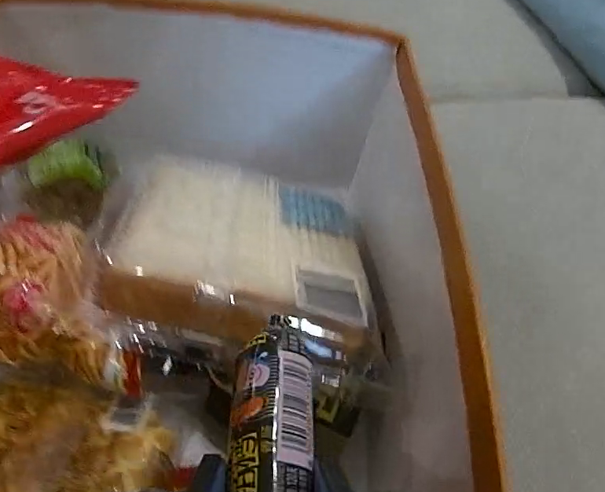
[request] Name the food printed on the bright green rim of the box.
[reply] The rim of the box is orange-brown, not green, and no food is printed on it.
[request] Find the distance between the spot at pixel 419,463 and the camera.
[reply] approximately 7.3in
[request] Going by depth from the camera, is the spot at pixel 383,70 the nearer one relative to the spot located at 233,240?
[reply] no
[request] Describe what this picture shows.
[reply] An open box with white inner walls holds several packaged foods, including what looks like sliced white bread in clear plastic, with a black barcoded package at the bottom and a pale grey surface outside.
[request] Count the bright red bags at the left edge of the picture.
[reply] One bag
